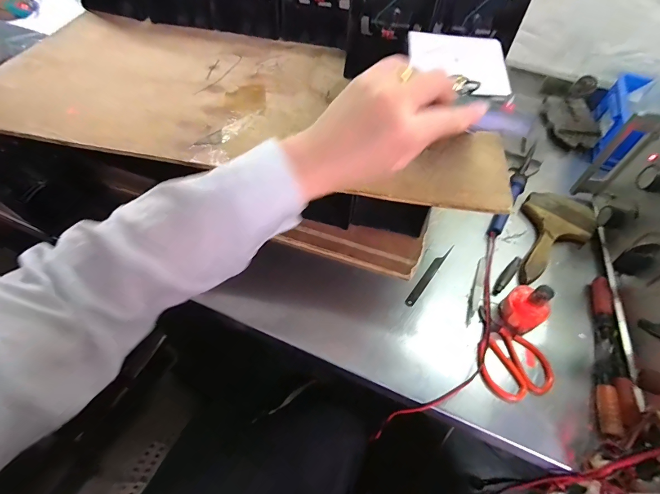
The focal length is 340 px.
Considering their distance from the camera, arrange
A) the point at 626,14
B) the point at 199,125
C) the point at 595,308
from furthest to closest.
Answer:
1. the point at 626,14
2. the point at 595,308
3. the point at 199,125

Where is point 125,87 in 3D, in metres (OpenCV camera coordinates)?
(-0.237, -0.186, 0.391)

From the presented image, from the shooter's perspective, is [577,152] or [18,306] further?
[577,152]

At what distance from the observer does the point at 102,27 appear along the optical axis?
1.581 ft

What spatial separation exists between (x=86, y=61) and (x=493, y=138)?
50.7 cm

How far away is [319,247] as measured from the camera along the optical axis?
0.468 metres

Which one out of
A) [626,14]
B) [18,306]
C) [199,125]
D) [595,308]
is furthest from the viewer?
[626,14]

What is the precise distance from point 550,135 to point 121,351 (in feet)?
2.511

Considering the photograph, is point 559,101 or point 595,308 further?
point 559,101

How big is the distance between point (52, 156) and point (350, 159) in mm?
415

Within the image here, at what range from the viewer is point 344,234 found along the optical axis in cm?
48.3

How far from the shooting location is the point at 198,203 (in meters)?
0.254

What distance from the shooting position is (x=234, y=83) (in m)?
0.442

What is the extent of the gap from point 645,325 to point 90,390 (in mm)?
550

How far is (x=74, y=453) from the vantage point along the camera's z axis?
1.764 feet

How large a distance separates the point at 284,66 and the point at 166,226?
12.91 inches

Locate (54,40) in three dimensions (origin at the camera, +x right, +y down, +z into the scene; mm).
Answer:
(-370, -278, 452)

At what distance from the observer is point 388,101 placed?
0.224 m

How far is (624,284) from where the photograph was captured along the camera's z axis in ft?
1.416

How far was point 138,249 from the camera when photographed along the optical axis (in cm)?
25.4

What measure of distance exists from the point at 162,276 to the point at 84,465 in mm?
516

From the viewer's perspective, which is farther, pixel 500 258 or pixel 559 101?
pixel 559 101

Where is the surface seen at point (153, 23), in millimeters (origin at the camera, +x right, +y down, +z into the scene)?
(-273, -346, 520)
